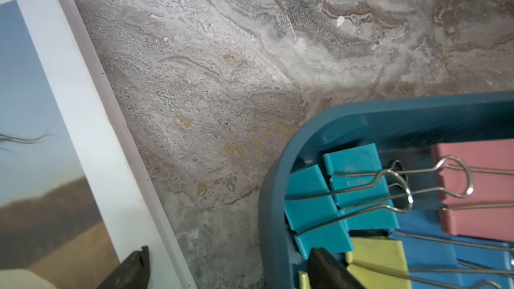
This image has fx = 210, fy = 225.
Would denying that the magazine seen at (14, 108) is to the right of the yellow clip seen at (379, 263) be a mistake? Answer: No.
To slide the magazine seen at (14, 108) horizontally in the image until it touches the yellow clip seen at (379, 263), which way does the magazine seen at (14, 108) move, right or left? Answer: Right.
If you slide a sheet of paper up over the printed photo from its bottom edge, which of the magazine seen at (14, 108) or the yellow clip seen at (379, 263) gets hidden first? Answer: The yellow clip.
